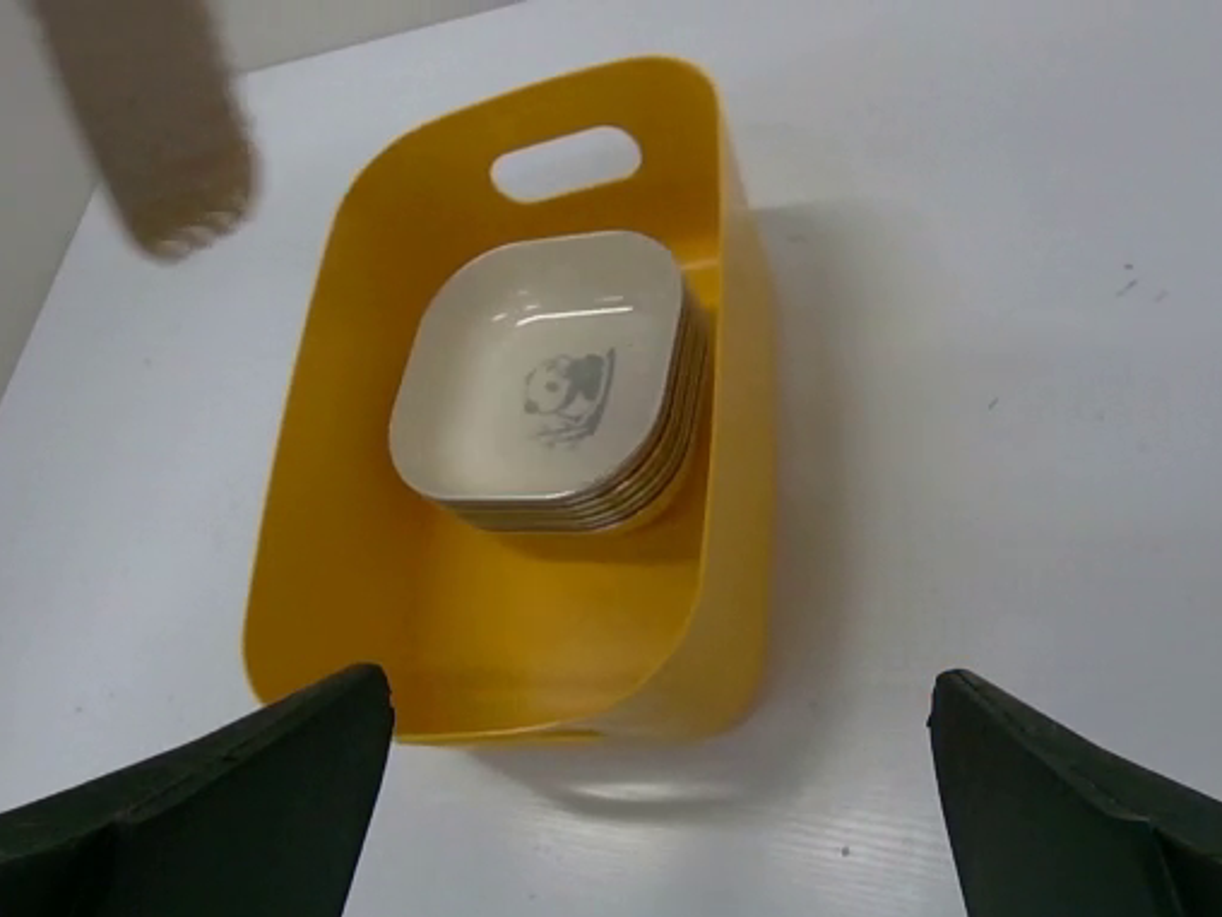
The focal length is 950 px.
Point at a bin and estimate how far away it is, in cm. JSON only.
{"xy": [503, 614], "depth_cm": 48.2}
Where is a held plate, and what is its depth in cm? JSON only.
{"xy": [143, 121], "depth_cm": 23.3}
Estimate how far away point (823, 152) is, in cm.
52.2
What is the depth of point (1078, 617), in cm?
38.4
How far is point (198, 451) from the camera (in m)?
0.622
